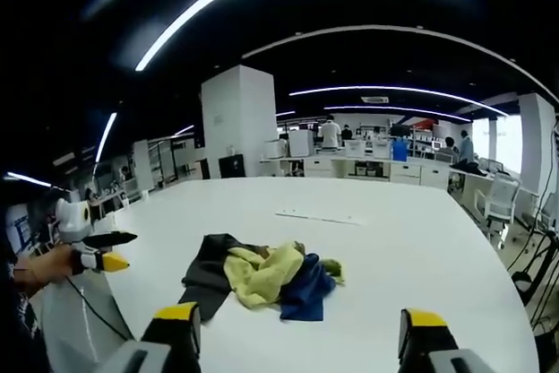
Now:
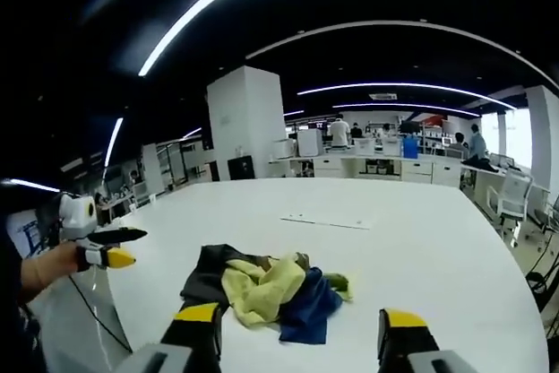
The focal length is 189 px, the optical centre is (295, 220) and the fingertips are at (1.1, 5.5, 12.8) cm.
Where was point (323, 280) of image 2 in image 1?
[318, 265]
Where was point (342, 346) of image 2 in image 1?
[339, 323]
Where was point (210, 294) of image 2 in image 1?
[213, 280]
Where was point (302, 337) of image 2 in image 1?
[301, 315]
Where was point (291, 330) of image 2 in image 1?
[292, 308]
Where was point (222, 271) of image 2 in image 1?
[224, 258]
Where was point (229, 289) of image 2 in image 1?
[231, 274]
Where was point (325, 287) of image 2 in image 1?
[320, 271]
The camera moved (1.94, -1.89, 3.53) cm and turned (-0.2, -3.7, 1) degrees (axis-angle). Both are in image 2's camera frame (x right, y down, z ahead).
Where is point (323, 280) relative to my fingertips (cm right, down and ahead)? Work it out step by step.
In image 1: (318, 265)
Lens distortion: too large to triangulate
Estimated depth ≈ 28.7 cm
Right of the camera ≈ 4.4 cm
Down from the camera ≈ 9.6 cm
From the fingertips = (right, down, depth) − fingertips = (4.4, 9.6, 28.7) − (1.1, 5.5, 12.8) = (3.3, 4.1, 15.9) cm
Between the fingers? no
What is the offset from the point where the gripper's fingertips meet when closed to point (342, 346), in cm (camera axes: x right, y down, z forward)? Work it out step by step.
In image 1: (339, 323)
Lens distortion: too large to triangulate
Estimated depth ≈ 21.0 cm
Right of the camera ≈ 6.4 cm
Down from the camera ≈ 17.1 cm
From the fingertips = (right, down, depth) − fingertips = (6.4, 17.1, 21.0) − (1.1, 5.5, 12.8) = (5.3, 11.6, 8.2) cm
Between the fingers? no
